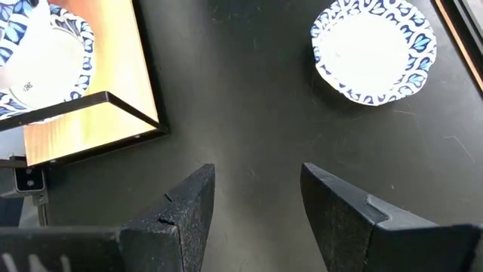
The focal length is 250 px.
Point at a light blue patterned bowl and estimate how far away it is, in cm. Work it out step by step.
Location: (413, 23)
Opposite edges: (314, 52), (435, 52)
Apparent size = 435 − 314 = 121 px
Actual size ≈ 17.6 cm
Distance from the camera = focal length × actual size ÷ apparent size = 250 × 17.6 ÷ 121 = 36.4 cm
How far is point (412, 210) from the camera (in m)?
0.359
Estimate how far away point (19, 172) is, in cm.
35.1
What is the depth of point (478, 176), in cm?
36.3
